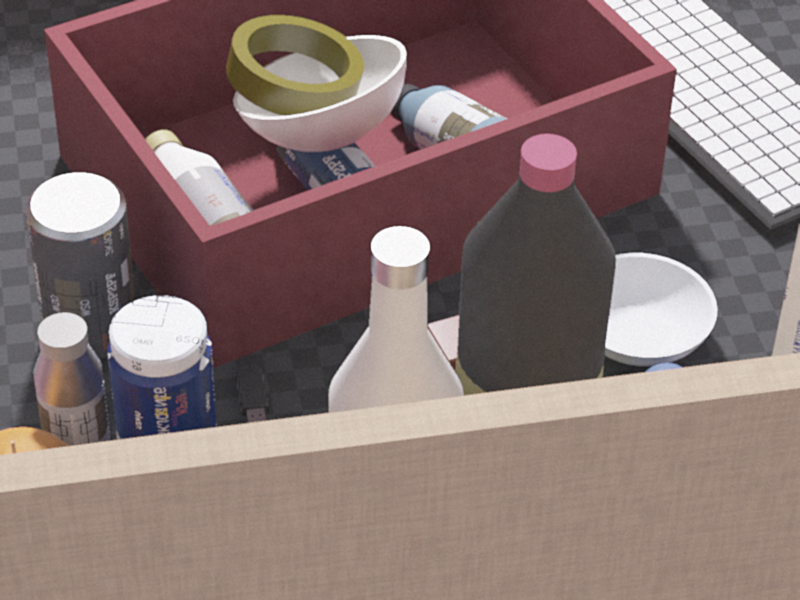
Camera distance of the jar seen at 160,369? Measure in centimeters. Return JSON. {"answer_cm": 126}
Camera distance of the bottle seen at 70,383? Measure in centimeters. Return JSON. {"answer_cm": 130}
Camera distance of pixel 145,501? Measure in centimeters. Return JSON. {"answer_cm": 86}
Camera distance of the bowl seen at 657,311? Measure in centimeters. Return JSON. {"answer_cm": 148}
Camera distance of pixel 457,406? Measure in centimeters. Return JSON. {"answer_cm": 88}
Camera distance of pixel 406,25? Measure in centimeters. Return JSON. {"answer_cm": 169}
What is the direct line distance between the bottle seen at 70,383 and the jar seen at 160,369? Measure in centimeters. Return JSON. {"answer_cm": 8}
